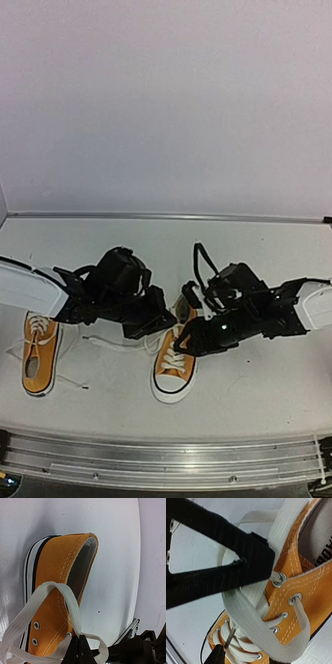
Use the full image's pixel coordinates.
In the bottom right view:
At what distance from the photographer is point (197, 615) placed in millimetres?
218

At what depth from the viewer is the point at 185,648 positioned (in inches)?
9.28

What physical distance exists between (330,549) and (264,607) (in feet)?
0.264

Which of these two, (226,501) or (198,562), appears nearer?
(226,501)

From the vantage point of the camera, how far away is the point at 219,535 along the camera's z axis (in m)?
0.060

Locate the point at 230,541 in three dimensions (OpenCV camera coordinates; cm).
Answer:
(-0.8, -1.7, 6.3)

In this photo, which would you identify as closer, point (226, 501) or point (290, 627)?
point (290, 627)

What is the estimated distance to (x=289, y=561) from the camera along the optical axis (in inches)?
3.47

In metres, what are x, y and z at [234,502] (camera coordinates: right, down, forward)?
(-0.020, -0.109, 0.189)

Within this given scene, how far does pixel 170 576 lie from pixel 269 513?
0.260ft

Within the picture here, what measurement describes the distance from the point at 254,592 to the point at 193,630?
18.3 centimetres

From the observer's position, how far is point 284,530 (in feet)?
0.239

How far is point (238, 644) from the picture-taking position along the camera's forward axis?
0.121 metres

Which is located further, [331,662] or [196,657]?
[196,657]

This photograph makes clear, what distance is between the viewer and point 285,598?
9.2 centimetres

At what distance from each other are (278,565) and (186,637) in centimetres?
21.9

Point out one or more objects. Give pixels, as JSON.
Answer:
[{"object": "broad white lace band", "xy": [259, 630]}]

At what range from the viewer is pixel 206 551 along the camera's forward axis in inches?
8.32
